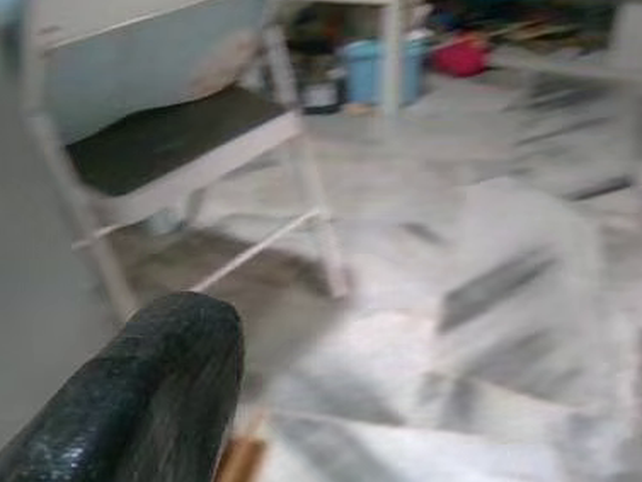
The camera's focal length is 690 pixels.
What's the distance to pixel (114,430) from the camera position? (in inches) 2.6 inches
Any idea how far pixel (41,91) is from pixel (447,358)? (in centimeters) 71.5 centimeters
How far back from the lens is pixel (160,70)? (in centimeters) 98.1 centimeters
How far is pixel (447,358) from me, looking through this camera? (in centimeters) 114.8 centimeters
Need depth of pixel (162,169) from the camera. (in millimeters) 933 millimeters
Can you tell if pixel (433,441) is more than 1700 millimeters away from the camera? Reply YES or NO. NO
